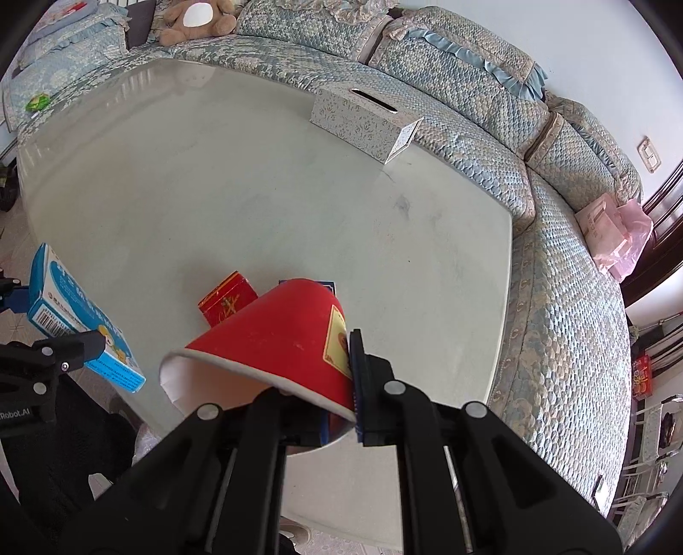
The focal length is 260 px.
Range to the point at (169, 140)? Measure in mm. No need to be exact. Tell me briefly.
The point at (169, 140) appears at a camera distance of 355 mm.
Taking 600 mm as the threshold, is the point at (162, 255) beyond it from the camera?
no
is the point at (234, 63) closer than 300 mm to the camera
no
